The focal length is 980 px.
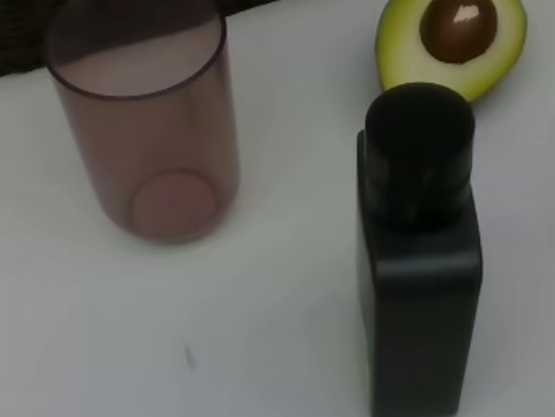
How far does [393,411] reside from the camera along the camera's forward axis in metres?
0.362

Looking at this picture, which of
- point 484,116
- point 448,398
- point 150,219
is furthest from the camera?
point 484,116

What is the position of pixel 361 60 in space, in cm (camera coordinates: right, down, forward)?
(4.3, -7.5, 50.8)

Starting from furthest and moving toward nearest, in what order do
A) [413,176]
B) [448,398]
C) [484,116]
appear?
[484,116] → [448,398] → [413,176]

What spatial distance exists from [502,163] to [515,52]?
0.051 meters

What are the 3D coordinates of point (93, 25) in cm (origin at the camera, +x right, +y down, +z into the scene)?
(-6.8, -6.7, 37.0)

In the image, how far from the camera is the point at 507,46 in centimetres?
45.8

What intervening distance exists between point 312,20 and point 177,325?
20.1 centimetres

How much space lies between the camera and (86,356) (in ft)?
1.307

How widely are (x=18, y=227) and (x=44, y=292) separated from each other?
39 mm

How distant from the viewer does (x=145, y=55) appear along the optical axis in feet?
1.192

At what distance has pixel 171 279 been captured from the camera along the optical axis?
42.2cm

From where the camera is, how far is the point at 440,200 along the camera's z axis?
0.937 feet

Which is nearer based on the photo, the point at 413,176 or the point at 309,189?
the point at 413,176

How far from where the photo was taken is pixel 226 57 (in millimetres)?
372

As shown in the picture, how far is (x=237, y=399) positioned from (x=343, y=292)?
0.067m

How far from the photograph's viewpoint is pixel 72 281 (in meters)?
0.423

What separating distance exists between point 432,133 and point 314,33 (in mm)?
253

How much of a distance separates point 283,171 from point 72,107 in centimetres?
12.8

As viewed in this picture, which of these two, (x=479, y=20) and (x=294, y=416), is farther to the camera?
(x=479, y=20)

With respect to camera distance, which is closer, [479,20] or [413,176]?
[413,176]

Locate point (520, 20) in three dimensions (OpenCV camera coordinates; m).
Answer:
(0.112, -0.087, 0.463)

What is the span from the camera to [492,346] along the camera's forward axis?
39.7cm
